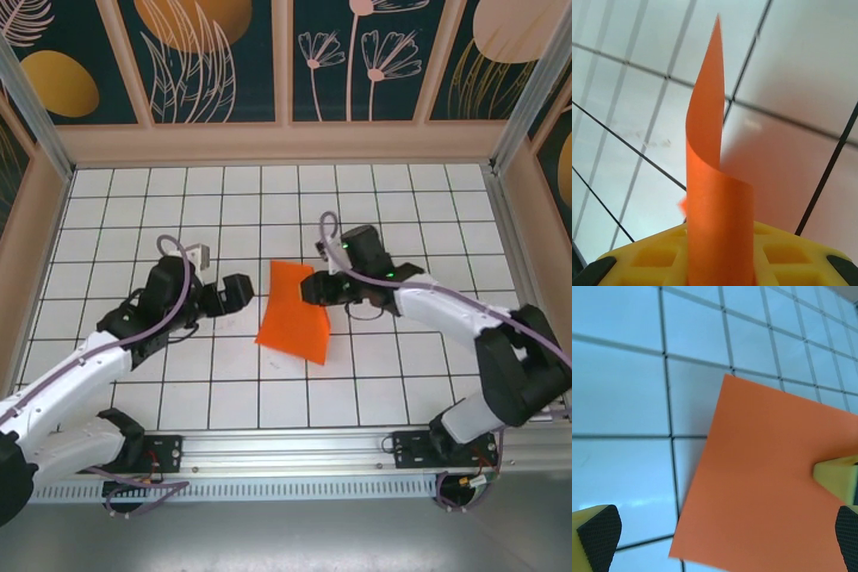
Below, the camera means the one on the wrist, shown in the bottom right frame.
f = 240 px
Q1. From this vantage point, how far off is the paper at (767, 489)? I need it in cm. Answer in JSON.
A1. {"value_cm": 21.5}

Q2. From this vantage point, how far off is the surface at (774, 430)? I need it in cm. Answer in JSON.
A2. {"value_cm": 21.2}

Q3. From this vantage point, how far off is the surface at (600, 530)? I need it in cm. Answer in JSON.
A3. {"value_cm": 8.2}

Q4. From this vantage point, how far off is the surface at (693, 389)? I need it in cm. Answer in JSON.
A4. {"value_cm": 29.0}

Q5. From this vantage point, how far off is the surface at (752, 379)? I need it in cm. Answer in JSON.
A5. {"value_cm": 35.2}

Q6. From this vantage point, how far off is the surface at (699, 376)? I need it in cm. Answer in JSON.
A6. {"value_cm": 30.0}

